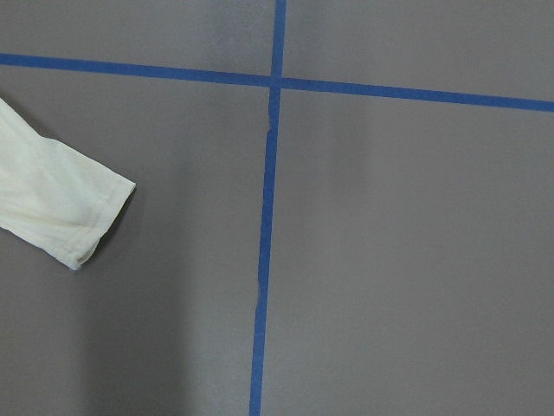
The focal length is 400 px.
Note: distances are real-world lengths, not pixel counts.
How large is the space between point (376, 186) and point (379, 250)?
5.9cm

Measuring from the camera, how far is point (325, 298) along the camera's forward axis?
1.196ft

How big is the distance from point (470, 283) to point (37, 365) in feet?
1.292

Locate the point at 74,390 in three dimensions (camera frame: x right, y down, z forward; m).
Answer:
(-0.175, 0.158, 0.343)

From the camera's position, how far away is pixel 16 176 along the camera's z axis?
343mm

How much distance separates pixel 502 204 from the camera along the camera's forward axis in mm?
381

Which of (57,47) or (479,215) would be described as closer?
(57,47)

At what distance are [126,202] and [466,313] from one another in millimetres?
328

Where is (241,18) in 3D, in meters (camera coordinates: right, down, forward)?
(-0.033, -0.171, 0.364)

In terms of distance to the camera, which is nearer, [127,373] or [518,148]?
[127,373]

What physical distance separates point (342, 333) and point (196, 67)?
274 mm

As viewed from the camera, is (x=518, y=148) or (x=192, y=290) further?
(x=518, y=148)

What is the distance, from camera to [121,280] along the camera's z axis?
0.350m

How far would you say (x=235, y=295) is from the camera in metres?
0.357

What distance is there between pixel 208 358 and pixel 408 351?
183 mm

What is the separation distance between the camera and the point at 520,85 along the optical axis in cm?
38.6

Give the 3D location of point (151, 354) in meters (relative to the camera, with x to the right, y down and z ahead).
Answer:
(-0.111, 0.129, 0.350)

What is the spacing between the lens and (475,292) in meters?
0.377

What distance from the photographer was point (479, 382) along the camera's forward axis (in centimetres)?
37.5

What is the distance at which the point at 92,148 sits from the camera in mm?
351

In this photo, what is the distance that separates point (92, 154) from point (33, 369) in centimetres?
19.1
